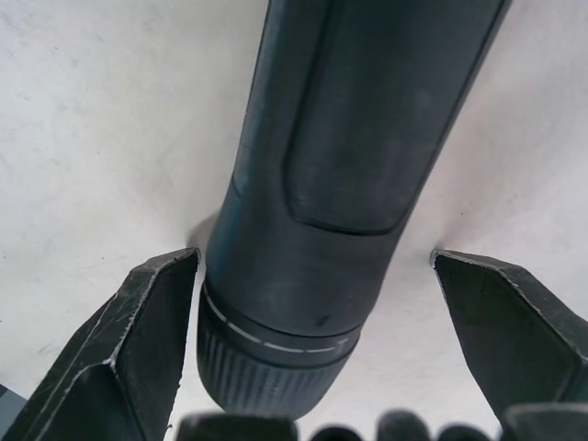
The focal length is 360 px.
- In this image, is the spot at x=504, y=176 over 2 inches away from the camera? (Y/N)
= Y
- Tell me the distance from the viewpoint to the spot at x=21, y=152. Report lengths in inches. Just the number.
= 3.4
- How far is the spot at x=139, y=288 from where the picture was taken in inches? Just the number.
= 2.8
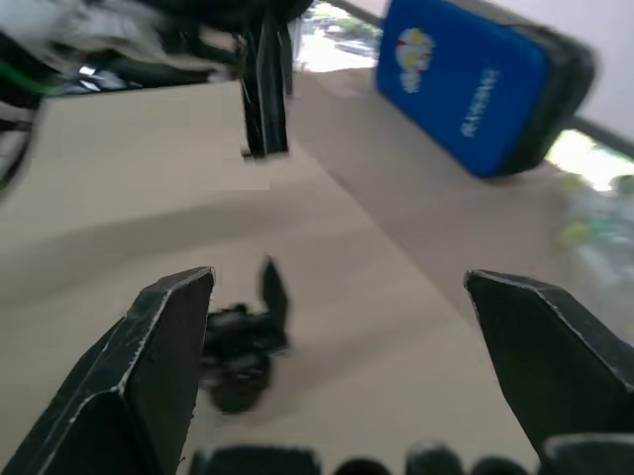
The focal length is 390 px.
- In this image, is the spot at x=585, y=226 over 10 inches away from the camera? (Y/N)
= Y
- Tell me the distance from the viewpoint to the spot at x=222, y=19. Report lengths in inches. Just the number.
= 7.7
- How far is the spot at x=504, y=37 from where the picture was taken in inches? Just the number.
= 19.3
